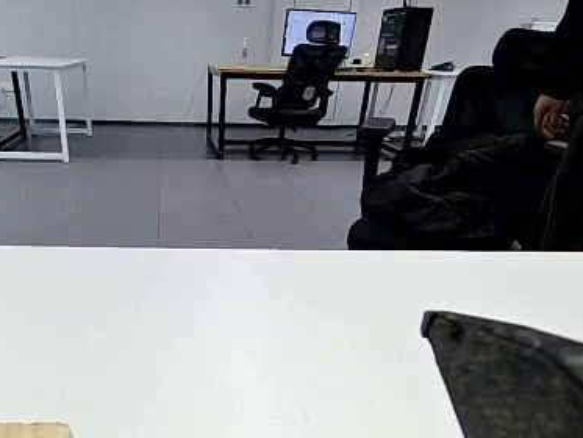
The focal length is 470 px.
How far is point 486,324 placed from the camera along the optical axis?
0.287 feet

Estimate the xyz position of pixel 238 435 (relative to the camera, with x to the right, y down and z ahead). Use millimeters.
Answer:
(-25, 105, 219)

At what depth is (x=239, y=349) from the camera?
284mm

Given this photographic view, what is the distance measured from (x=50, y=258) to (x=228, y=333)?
0.17m

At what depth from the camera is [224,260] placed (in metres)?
0.39

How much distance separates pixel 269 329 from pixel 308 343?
28mm

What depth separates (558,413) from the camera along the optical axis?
0.224ft

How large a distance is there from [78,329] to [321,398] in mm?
159

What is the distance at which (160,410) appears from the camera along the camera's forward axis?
0.23 m

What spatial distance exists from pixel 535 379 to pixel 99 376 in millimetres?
233

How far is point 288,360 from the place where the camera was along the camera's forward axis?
0.28 metres

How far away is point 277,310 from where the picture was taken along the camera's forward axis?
0.33m

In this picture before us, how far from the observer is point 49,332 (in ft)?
0.91

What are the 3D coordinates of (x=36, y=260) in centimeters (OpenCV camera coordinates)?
(-20.6, 3.2, 35.8)

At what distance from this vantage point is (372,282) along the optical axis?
0.39m

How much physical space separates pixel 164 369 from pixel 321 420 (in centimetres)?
9.2

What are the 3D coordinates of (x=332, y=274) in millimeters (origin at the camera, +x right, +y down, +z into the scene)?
(32, 46, 391)
